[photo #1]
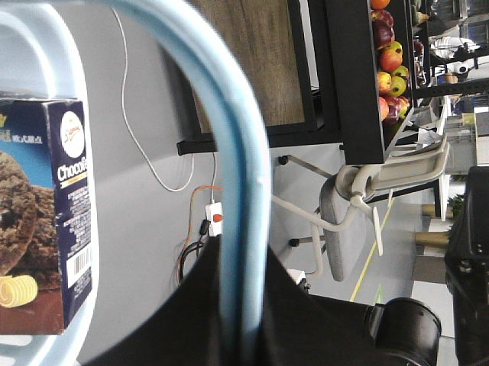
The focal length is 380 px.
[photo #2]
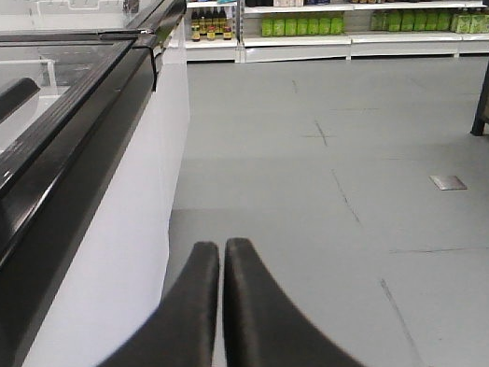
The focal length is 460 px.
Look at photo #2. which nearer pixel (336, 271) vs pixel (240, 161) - Pixel (336, 271)
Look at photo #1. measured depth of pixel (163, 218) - 1396 mm
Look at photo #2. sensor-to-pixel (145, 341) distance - 74 mm
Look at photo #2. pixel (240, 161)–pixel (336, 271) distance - 858 mm
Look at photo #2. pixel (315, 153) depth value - 2341 mm
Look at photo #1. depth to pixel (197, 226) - 1561 mm
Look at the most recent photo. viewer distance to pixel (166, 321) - 80 mm
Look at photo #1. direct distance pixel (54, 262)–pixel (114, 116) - 1083 mm
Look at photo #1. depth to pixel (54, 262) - 195 mm
